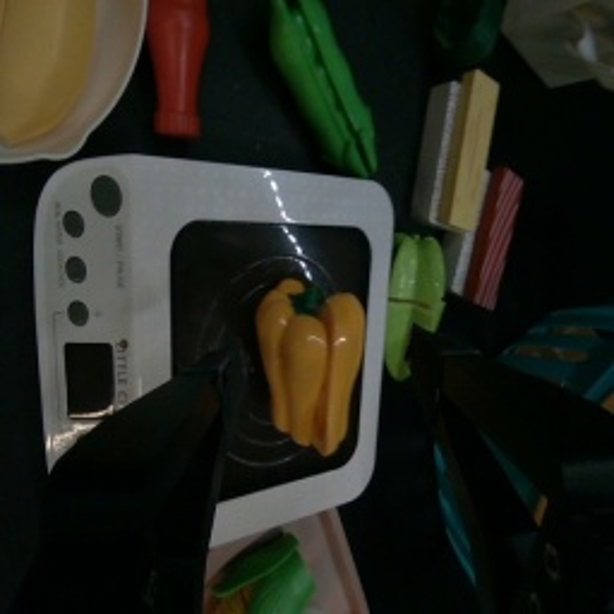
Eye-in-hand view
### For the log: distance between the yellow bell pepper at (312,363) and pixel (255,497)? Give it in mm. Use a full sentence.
The estimated distance from pixel (255,497) to the yellow bell pepper at (312,363) is 77 millimetres.

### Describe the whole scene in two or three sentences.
A dimly lit dark surface holds a white toy cooktop with a yellow-orange toy pepper on its black panel. Around it are a red bottle, green toy vegetables, some small blocks, a teal basket and parts of light-coloured containers. Two dark gripper fingers reach in from the bottom of the view.

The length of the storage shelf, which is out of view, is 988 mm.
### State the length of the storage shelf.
988 mm

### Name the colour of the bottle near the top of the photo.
Red

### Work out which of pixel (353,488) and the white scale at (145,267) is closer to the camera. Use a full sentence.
Looking at pixel (353,488) and the white scale at (145,267), the camera sits closer to the white scale at (145,267).

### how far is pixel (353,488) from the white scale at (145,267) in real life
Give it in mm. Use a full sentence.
Measured point to point, the white scale at (145,267) and pixel (353,488) are 162 millimetres apart.

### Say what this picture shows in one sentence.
A toy bell pepper sits on a white toy cooktop between dark gripper fingers, with other play food scattered around on a dark surface.

